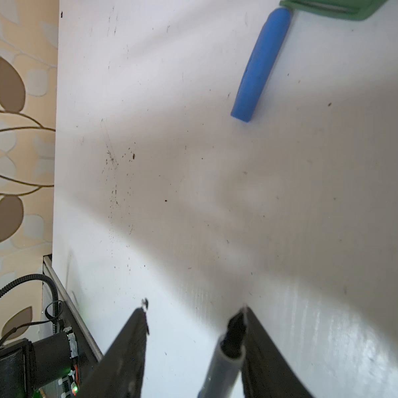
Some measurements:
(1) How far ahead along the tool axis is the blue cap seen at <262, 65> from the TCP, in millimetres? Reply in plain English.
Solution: Depth-wise, along the approach, the blue cap seen at <262, 65> lies in front of the fingers by 86 millimetres.
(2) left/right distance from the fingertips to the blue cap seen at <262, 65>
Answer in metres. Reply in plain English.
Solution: Measured sideways from the fingers, the position of the blue cap seen at <262, 65> is 0.043 metres right.
